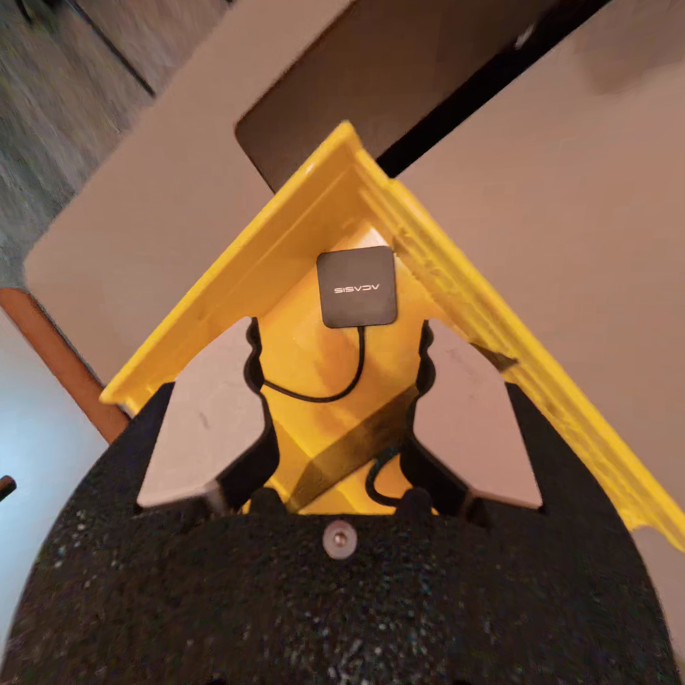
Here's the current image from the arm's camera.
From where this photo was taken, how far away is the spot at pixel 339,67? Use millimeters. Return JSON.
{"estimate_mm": 214}
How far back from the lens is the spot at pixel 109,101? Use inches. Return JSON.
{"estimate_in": 38.5}
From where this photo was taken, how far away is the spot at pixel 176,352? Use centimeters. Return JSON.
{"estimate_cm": 19.5}
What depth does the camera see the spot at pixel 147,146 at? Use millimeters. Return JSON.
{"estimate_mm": 252}
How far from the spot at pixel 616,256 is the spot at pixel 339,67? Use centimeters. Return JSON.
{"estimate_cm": 24.4}
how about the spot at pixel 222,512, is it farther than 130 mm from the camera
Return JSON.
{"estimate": false}
